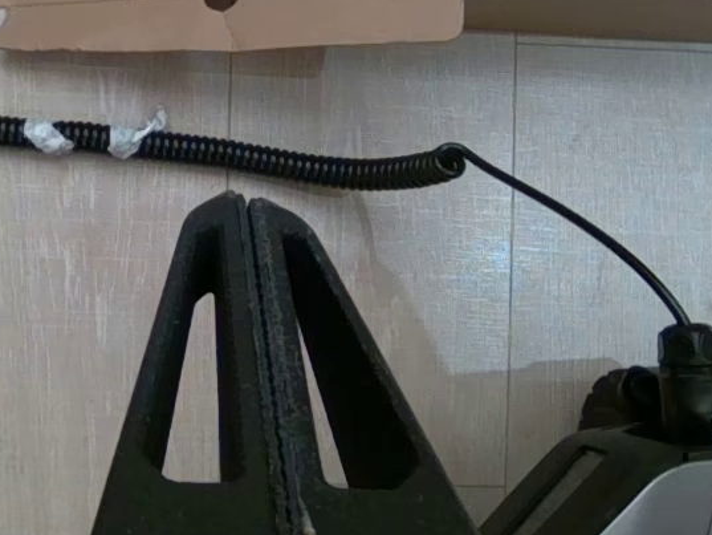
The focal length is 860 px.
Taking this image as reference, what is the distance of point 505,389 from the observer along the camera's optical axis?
25.91 inches

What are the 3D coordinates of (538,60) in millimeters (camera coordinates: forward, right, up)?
(663, 128, 151)

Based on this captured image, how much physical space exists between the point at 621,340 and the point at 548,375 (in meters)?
0.060

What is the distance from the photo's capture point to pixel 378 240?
0.636 metres

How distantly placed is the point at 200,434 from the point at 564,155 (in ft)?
1.086

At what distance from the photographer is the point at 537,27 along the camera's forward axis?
64.0cm

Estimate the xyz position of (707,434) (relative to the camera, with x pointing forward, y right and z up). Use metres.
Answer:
(0.450, 0.162, -0.079)

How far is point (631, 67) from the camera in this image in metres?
0.679

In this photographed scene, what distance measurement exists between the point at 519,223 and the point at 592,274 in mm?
65

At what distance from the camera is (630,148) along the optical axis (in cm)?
67.9

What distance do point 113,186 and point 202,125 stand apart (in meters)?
0.077

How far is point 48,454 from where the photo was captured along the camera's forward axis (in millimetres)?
581

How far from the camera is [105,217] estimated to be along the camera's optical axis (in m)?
0.589

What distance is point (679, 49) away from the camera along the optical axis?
687mm

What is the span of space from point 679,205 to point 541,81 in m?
0.136

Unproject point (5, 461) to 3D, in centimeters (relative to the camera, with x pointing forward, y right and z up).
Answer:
(57.4, -24.6, -13.8)

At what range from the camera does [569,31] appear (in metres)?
0.650

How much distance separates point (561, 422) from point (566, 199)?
0.162m
